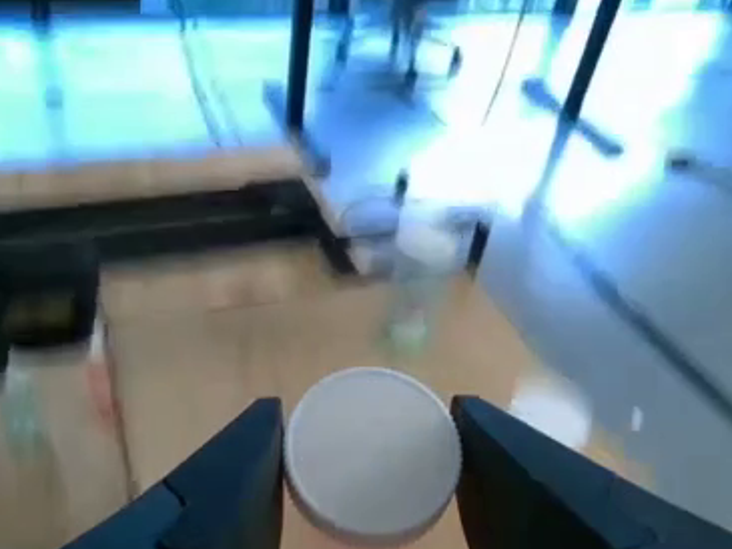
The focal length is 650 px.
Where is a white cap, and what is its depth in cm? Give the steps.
Location: (372, 449)
Endpoints: (372, 367), (372, 545)
Size in the image = 545 - 367 = 178 px
True size ≈ 2.7 cm
Depth = focal length × true size / size in the image = 650 × 2.7 / 178 = 9.9 cm
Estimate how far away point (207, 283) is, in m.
0.563
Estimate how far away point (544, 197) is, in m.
2.455
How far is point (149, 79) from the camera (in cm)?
291.7
